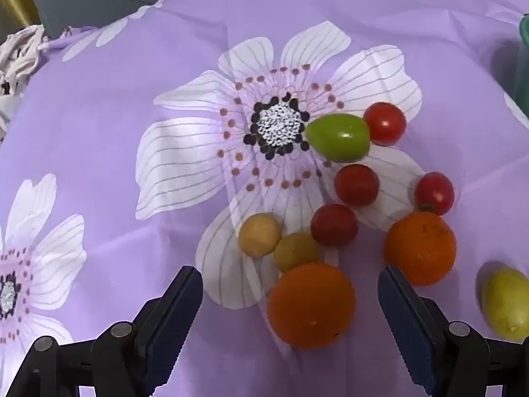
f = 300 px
A box must be placed so both the yellow-green fruit near column 510, row 299 and the green fruit near column 338, row 138 are to its right in the image. Which one should it sit just beside, the green fruit near column 338, row 138 or the yellow-green fruit near column 510, row 299?
Answer: the green fruit
Sweeping a ruler's edge top-to-bottom across the picture, which object does it meet first, the yellow-green fruit near column 510, row 299 or the green fruit near column 338, row 138?
Answer: the green fruit
Relative to the yellow-green fruit near column 510, row 299, is steering to the left a move toward or away from it?
Answer: away from
If a scanner read this picture from top to bottom, which of the green fruit near column 338, row 138 or the yellow-green fruit near column 510, row 299 would get scanned first?
Answer: the green fruit
